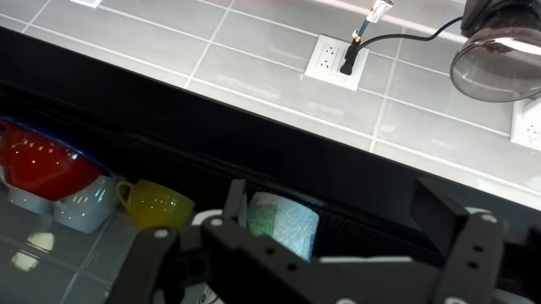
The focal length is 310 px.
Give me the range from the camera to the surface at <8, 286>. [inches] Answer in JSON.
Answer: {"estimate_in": 20.3}
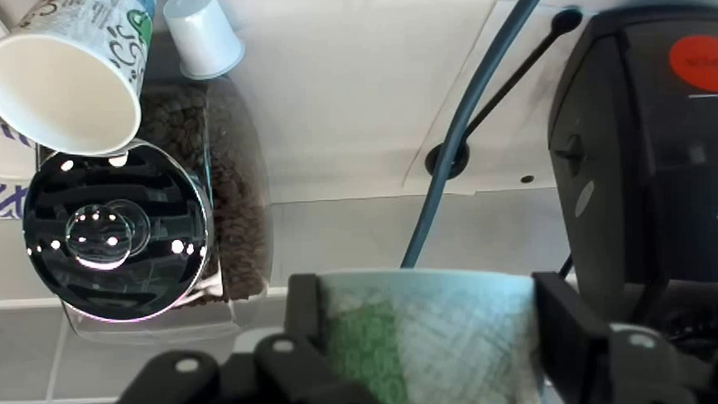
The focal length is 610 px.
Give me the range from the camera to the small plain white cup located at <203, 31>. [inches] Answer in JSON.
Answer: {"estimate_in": 16.3}
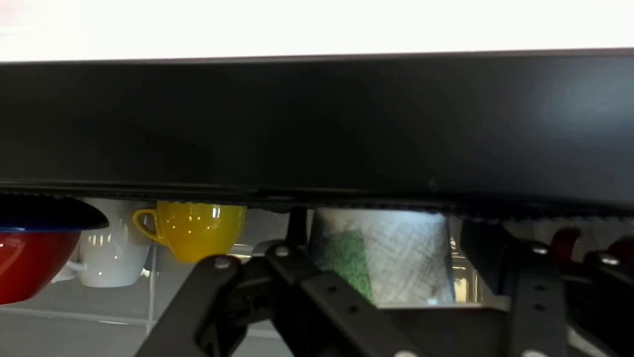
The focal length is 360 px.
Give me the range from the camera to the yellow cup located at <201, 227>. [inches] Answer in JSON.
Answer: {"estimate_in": 15.1}
